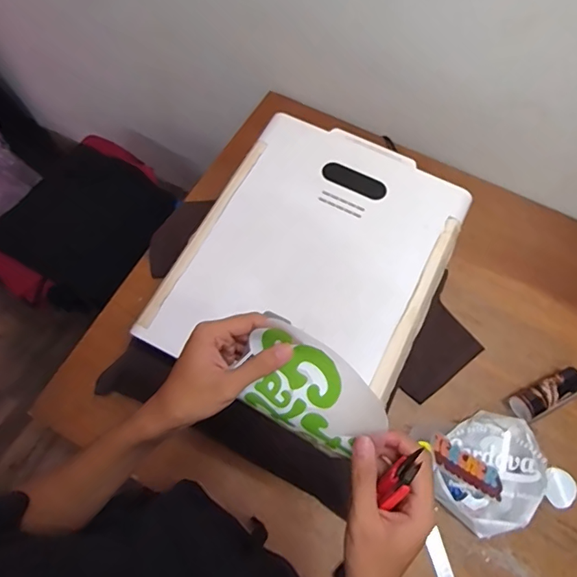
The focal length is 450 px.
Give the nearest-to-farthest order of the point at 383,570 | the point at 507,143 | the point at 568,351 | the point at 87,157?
the point at 383,570
the point at 568,351
the point at 507,143
the point at 87,157

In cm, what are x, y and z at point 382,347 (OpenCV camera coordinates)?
(14.9, 9.3, 71.5)

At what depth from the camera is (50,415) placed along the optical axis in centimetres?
81.1

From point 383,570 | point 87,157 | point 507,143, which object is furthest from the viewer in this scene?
point 87,157

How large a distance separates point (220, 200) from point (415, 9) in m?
0.599

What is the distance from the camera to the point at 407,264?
0.757m

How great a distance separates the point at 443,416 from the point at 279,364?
56.1cm

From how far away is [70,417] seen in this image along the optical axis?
812 mm

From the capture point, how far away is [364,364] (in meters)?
0.709

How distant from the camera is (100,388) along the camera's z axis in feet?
2.700

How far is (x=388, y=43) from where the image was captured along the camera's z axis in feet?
3.409

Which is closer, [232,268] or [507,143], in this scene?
[232,268]

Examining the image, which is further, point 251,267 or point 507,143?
point 507,143

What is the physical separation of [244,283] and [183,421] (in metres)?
0.392

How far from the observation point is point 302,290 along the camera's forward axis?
755 millimetres

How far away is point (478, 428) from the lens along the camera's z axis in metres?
0.801

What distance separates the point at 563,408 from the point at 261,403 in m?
0.715

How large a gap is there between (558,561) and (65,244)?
142.3cm

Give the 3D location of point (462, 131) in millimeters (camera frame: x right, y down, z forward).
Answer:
(416, -376, 1085)

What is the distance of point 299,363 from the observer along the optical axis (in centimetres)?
38.3

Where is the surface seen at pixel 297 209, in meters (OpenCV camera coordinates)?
(0.016, -0.139, 0.794)

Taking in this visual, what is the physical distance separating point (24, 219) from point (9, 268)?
0.214 m

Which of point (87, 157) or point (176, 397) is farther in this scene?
point (87, 157)
